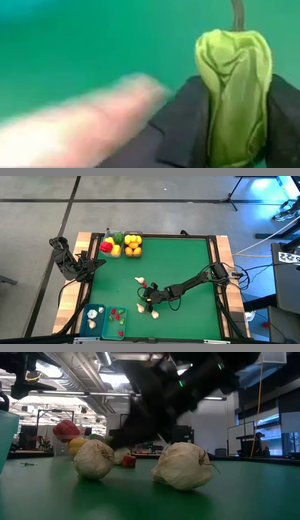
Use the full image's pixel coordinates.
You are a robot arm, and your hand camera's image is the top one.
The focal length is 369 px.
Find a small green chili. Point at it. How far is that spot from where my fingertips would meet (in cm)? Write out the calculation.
Where the fingertips would meet: at (228, 95), depth ≈ 10.9 cm
Small green chili: at (235, 96), depth ≈ 9.1 cm
Ahead = object depth - fingertip depth = 9.1 - 10.9 = -1.8 cm
Right of the fingertips ≈ 0.0 cm
Down from the fingertips ≈ -0.3 cm
Total distance = √(ahead² + right² + down²) = √((-1.8)² + 0.0² + (-0.3)²) = 1.8 cm
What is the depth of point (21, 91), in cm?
17.7
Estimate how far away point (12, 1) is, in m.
0.196
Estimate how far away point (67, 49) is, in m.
0.184
